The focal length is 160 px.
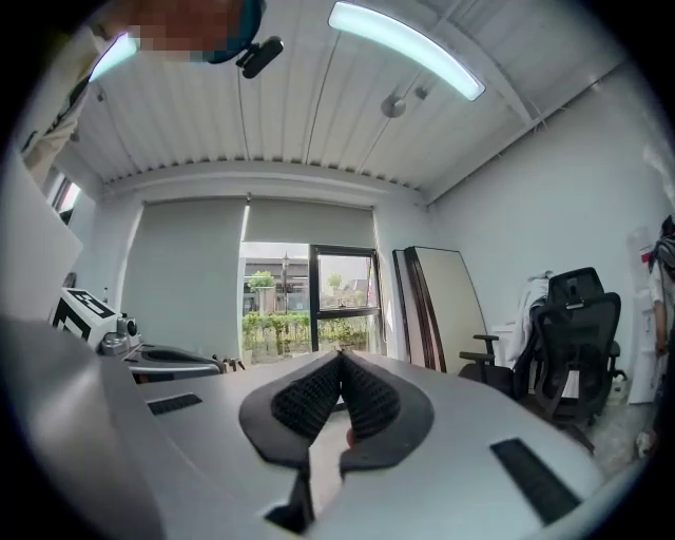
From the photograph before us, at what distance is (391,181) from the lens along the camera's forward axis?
244.9cm

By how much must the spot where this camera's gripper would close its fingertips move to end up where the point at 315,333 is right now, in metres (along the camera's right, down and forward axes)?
(-0.286, 0.748, 1.752)

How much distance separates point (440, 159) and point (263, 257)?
289.8 centimetres

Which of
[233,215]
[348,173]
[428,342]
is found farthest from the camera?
[348,173]

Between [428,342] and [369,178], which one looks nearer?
[428,342]

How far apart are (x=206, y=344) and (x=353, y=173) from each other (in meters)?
3.006

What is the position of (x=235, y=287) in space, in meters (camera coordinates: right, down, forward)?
(-1.207, 0.222, 1.657)

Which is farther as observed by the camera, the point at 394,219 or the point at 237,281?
the point at 394,219

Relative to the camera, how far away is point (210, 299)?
1.527m

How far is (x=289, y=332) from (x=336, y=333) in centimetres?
60.6

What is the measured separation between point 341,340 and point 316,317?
0.451m

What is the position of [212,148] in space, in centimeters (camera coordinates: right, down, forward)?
(-160.3, -151.3, 140.3)

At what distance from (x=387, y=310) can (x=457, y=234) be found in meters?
1.641

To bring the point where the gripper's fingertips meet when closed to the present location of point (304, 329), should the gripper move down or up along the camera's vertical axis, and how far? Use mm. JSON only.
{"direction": "down", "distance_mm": 695}

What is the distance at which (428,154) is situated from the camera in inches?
72.58

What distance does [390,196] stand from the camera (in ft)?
8.147

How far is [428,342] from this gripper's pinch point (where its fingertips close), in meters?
1.905

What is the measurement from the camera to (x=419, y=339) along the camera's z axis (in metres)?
1.686

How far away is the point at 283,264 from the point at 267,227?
530 mm

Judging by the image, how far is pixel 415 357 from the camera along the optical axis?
1.625 metres

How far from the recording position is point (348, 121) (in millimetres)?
1428

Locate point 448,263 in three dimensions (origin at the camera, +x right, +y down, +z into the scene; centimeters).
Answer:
(150.6, -7.1, 196.7)

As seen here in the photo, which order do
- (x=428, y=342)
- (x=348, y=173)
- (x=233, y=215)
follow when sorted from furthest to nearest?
(x=348, y=173) → (x=233, y=215) → (x=428, y=342)

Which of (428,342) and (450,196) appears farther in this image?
(450,196)

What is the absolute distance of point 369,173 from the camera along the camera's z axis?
7.422 ft

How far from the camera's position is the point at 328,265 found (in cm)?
216.9

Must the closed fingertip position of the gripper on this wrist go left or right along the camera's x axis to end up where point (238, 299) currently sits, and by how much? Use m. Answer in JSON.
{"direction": "left", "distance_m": 1.165}
